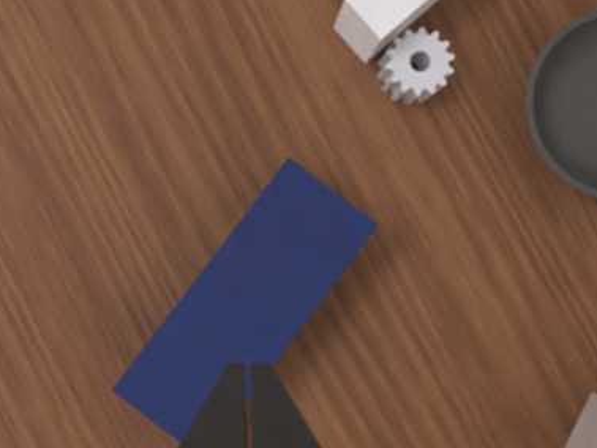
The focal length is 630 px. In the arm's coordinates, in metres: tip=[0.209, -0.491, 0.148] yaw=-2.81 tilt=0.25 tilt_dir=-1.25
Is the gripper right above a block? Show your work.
Block: at (247, 297)
Where the gripper would land: (247, 321)
Offset right in the picture ≈ 0.000 m
Offset up in the picture ≈ 0.009 m
Picture right, in the arm's axes = (cos(yaw), sin(yaw)) = (cos(-2.81), sin(-2.81)) = (-0.946, -0.326)
Picture up, in the arm's axes = (-sin(yaw), cos(yaw)) = (0.326, -0.946)
Move = offset right × picture right + offset up × picture up = 0.000 × (-0.946, -0.326) + 0.009 × (0.326, -0.946) = (0.003, -0.009) m
New position = tip + move = (0.209, -0.491) + (0.003, -0.009) = (0.212, -0.500) m
Distance to move = √(0.003² + (-0.009)²) = 0.009 m
Lined up (within 0.02 m)? 0.009 < 0.02, so yes
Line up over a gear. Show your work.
Gear: at (424, 59)
Where the gripper would land: (247, 321)
Offset right in the picture ≈ 0.078 m
Offset up in the picture ≈ 0.109 m
Picture right, in the arm's axes = (cos(yaw), sin(yaw)) = (cos(-2.81), sin(-2.81)) = (-0.946, -0.326)
Picture up, in the arm's axes = (-sin(yaw), cos(yaw)) = (0.326, -0.946)
Move = offset right × picture right + offset up × picture up = 0.078 × (-0.946, -0.326) + 0.109 × (0.326, -0.946) = (-0.038, -0.129) m
New position = tip + move = (0.209, -0.491) + (-0.038, -0.129) = (0.171, -0.620) m
Distance to move = √((-0.038)² + (-0.129)²) = 0.134 m
Lined up already (within 0.02 m)? 0.134 ≥ 0.02, so no
